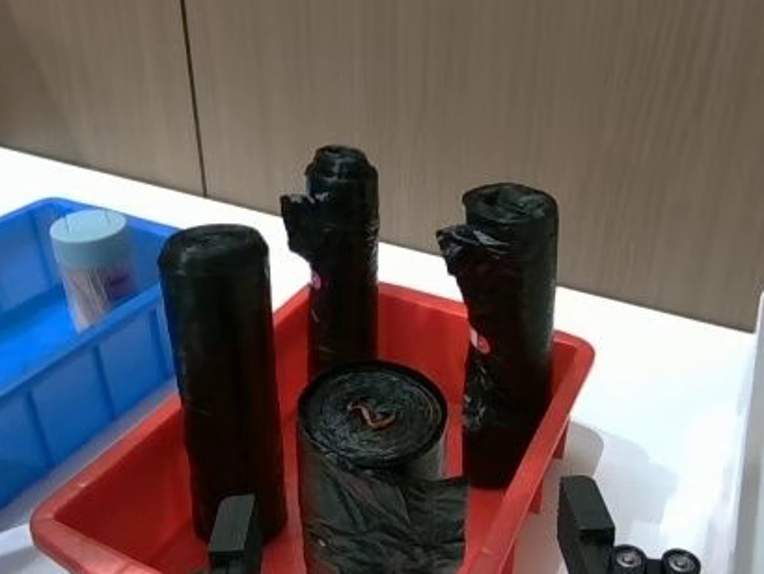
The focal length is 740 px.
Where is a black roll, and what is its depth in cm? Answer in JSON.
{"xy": [215, 276], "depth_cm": 29.2}
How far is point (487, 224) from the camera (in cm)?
33.7
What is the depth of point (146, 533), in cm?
34.7
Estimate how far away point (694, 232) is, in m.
0.541
